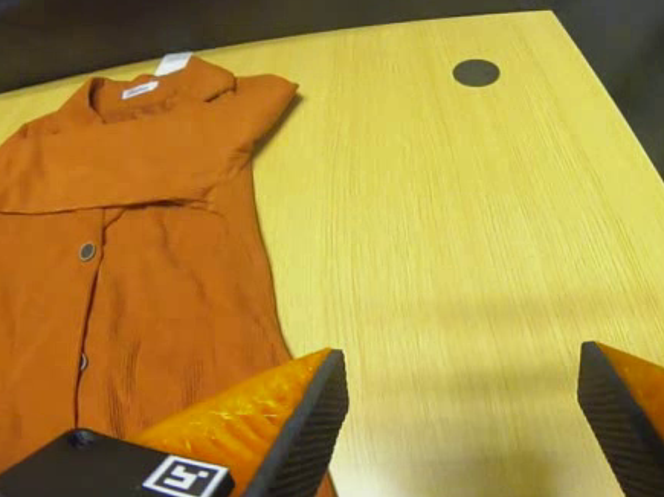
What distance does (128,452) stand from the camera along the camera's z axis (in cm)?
9.1

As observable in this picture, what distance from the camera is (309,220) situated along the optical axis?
0.456 metres

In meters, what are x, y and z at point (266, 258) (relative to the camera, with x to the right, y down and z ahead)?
(-0.058, 0.011, 0.433)

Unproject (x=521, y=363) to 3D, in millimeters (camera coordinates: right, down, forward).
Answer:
(131, 101, 336)

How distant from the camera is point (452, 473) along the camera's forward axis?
11.91 inches

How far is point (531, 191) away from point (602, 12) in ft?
1.302

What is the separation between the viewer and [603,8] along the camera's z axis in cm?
54.0

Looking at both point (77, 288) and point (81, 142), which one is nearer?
point (77, 288)

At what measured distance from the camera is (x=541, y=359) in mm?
334

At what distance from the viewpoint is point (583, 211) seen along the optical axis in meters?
0.395

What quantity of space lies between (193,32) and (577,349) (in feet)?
2.102

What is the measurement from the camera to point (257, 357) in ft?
1.238

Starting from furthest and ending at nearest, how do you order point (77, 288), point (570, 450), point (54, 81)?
point (54, 81)
point (77, 288)
point (570, 450)

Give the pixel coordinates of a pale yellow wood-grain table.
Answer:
(460, 226)

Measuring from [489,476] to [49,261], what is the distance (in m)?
0.461

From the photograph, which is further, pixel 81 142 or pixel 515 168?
pixel 81 142

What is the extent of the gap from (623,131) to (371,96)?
289 mm

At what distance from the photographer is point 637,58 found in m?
0.594
